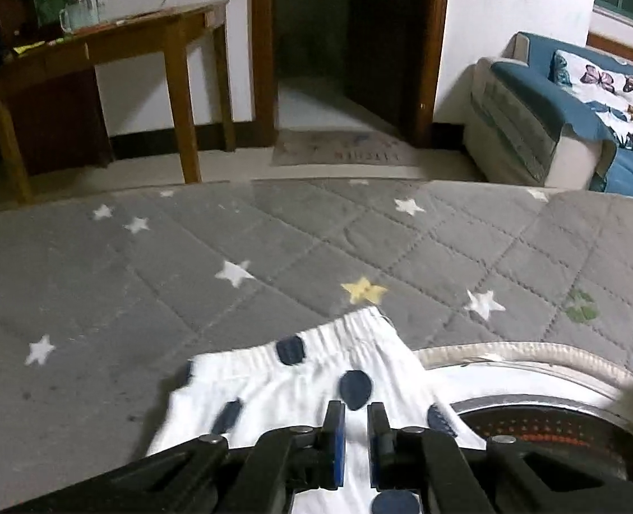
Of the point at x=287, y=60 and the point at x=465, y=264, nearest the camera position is the point at x=465, y=264.
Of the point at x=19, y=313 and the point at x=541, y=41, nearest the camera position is the point at x=19, y=313.
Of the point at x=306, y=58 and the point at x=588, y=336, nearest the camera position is the point at x=588, y=336.
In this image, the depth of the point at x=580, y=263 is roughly 27.5cm.
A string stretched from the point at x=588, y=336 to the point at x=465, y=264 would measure 9.7cm.
